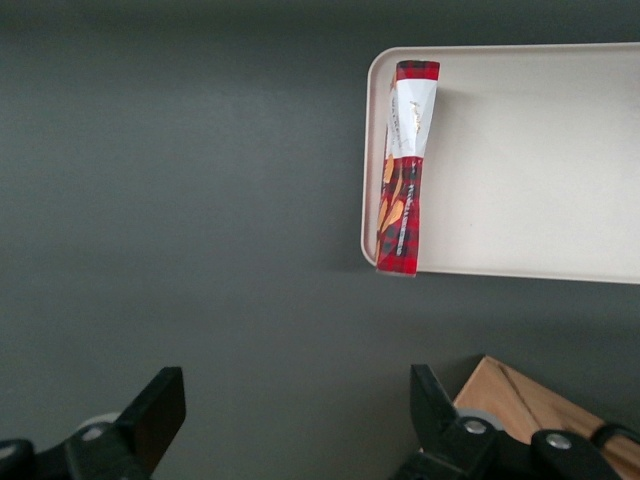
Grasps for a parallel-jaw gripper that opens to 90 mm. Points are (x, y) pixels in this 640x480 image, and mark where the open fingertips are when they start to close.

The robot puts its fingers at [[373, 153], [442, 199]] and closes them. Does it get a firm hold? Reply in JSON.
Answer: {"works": true}

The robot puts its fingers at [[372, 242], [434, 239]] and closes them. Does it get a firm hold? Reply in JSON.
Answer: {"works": false, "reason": "off_balance"}

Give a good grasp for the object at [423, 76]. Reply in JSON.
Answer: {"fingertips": [[374, 175], [440, 166]]}

